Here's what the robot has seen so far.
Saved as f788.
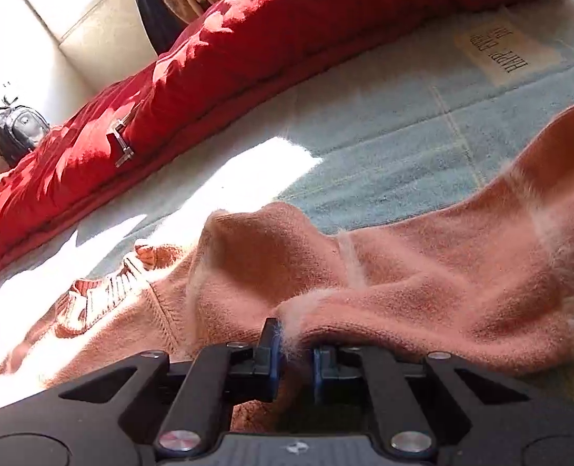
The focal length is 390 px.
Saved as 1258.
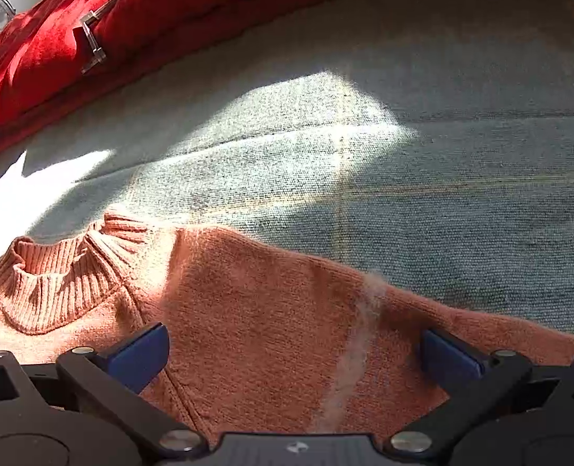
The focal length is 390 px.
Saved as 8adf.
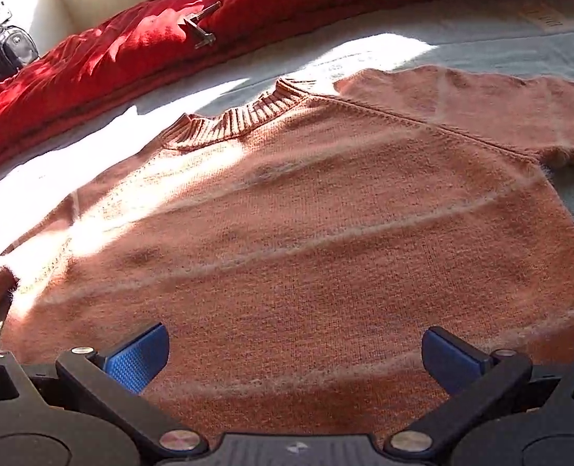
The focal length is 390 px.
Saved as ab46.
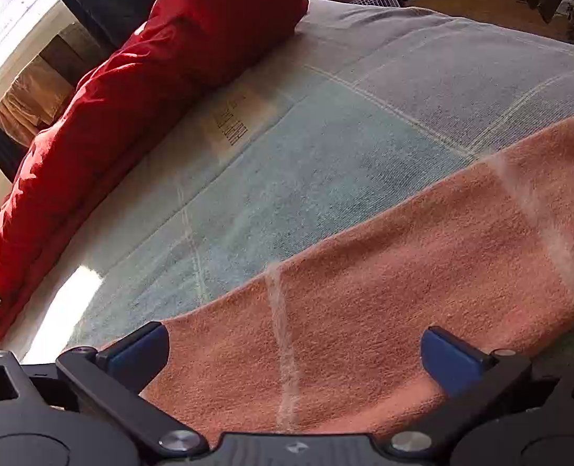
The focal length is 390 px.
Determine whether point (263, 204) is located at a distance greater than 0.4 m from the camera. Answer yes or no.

no

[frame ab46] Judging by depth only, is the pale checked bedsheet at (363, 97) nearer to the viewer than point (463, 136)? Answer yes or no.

no

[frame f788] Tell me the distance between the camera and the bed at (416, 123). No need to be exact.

Roughly 0.25 m.

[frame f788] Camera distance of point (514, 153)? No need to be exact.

It's roughly 0.19 m from the lens.

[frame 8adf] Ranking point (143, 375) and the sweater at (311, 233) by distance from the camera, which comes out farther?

My answer is the sweater at (311, 233).

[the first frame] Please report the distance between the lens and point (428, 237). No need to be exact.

0.15 m from the camera.

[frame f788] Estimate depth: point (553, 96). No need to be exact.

Somewhere near 0.20 m.

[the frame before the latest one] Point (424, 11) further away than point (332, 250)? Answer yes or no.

yes

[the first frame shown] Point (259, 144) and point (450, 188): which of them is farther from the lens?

Point (259, 144) is more distant.

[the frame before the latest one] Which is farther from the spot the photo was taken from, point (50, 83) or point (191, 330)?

It would be point (50, 83).

